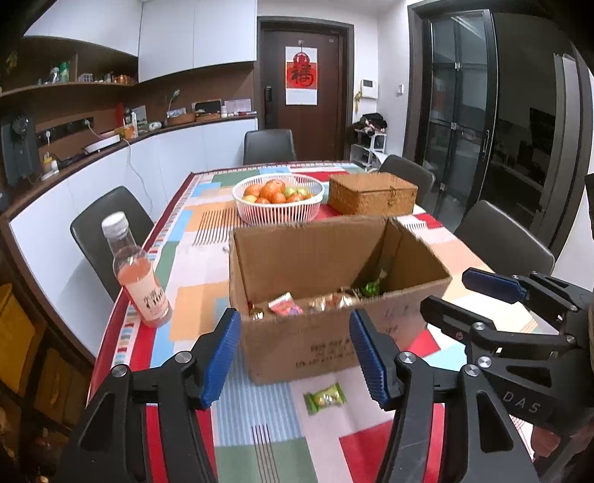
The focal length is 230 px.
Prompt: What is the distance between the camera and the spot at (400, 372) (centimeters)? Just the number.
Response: 7.0

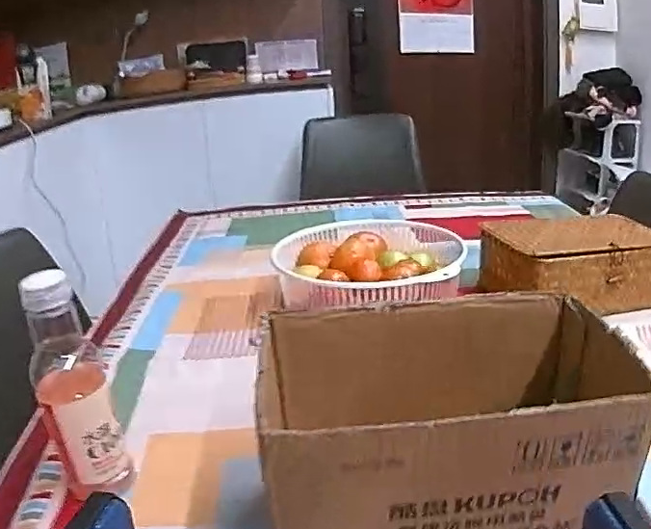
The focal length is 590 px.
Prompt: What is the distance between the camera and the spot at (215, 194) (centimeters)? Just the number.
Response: 217.7

